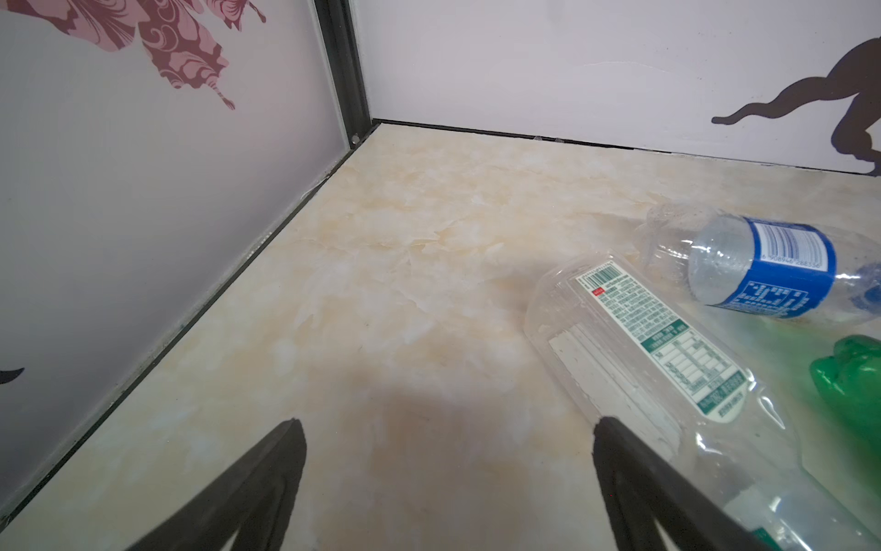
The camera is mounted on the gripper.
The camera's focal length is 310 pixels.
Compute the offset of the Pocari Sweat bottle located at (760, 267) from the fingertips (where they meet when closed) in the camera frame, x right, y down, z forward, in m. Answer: [0.182, -0.048, 0.084]
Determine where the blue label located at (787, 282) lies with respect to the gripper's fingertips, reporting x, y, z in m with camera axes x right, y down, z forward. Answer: [0.197, -0.040, 0.082]
